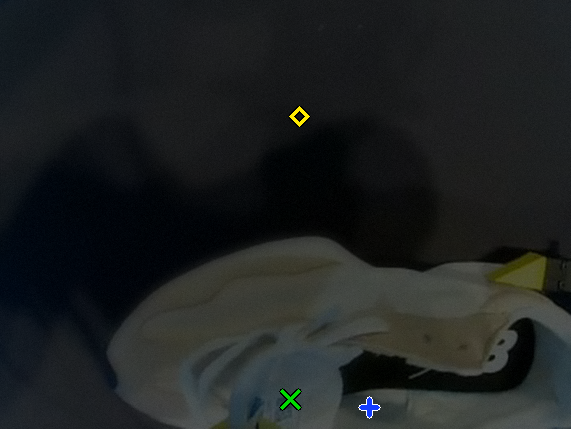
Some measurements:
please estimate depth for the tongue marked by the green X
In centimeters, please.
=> 11.3 cm
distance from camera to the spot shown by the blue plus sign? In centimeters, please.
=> 16.7 cm
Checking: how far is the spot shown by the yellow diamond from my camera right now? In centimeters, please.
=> 20.8 cm
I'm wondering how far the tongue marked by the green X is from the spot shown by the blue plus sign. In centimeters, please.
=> 8.2 cm
